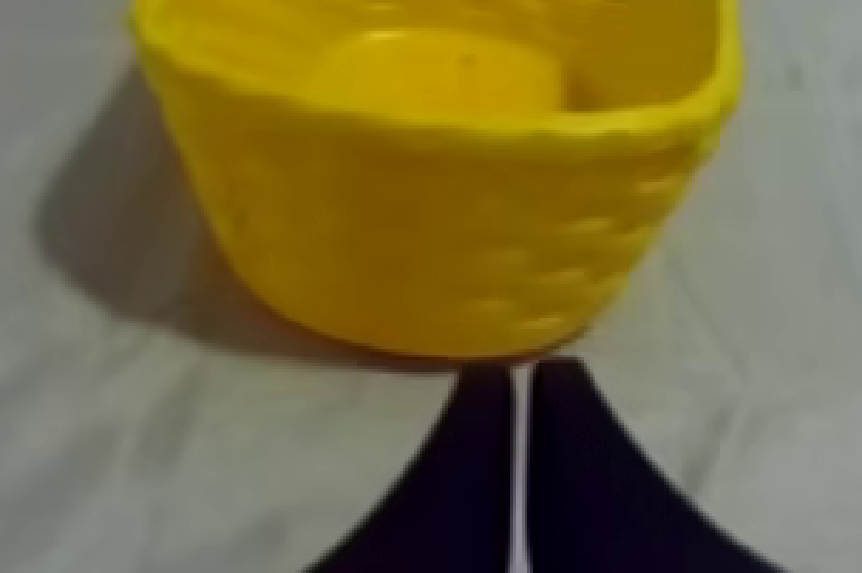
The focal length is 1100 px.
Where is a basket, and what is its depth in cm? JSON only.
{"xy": [438, 26], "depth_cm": 52.5}
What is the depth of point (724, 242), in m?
0.441
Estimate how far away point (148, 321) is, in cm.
37.2
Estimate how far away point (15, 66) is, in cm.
48.0
